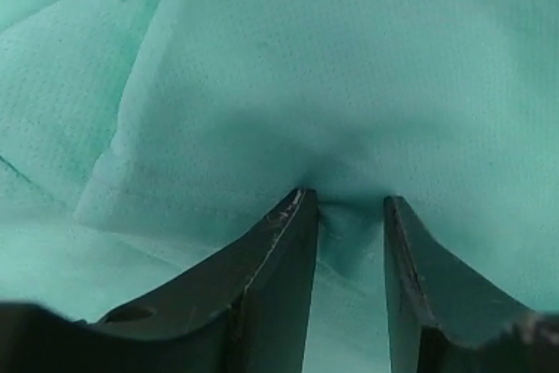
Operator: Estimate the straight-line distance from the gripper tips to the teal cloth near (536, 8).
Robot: 6.8 cm.
